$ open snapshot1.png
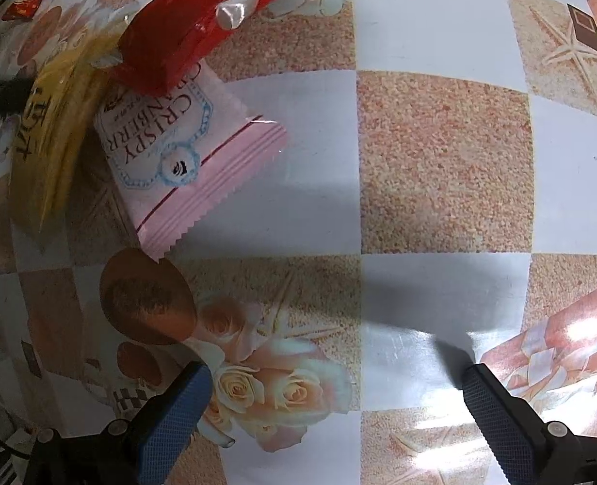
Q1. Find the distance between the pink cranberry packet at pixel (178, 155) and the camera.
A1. 97 mm

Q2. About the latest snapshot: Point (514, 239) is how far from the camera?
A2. 91 mm

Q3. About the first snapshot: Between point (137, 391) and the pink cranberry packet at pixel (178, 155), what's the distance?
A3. 115 mm

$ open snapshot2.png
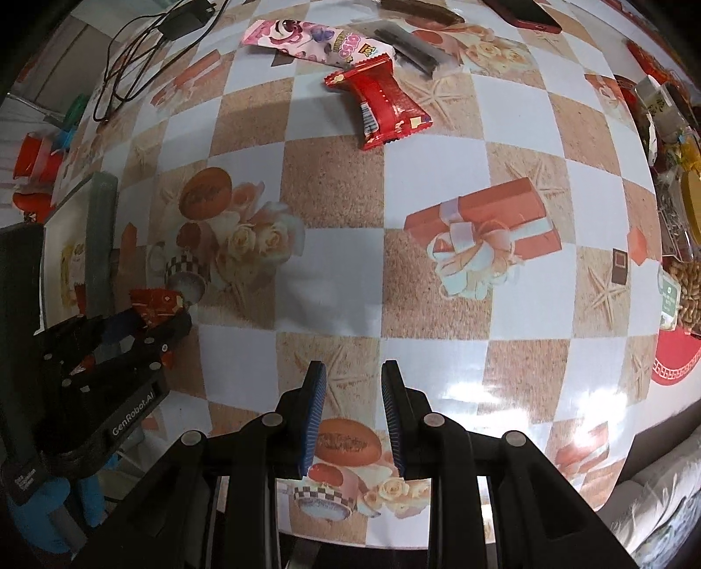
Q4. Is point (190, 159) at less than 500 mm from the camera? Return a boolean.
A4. true

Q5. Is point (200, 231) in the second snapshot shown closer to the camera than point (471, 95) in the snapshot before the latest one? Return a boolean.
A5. false

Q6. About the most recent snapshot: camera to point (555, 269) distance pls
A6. 181 mm

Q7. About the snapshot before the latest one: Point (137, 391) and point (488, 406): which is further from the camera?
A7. point (137, 391)

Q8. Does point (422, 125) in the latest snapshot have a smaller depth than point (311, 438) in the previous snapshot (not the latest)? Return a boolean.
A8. false

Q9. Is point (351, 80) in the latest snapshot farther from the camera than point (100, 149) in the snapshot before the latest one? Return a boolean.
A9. true

